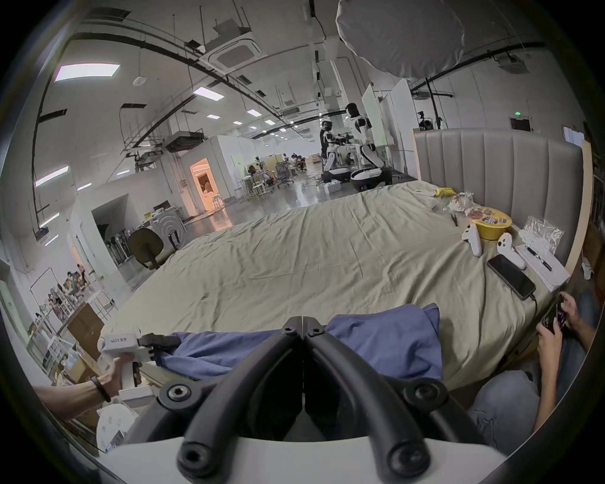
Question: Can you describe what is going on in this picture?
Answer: A bed with a green sheet and a padded grey headboard stands in a large, open indoor space, with a folded blue cloth at its near edge and a yellow bowl and other small items near the headboard. Dark gripper jaws are in the foreground, and people's hands can be seen at both sides. Farther back there are robots, chairs and people under ceiling lights.

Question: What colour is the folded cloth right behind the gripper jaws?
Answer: Blue

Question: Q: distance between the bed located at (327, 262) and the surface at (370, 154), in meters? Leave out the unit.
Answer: 2.82

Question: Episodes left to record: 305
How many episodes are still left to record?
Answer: There are 305 episodes left to record.

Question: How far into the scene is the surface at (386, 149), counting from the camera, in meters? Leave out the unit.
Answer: 3.57

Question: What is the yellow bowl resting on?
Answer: A bed with a sheet

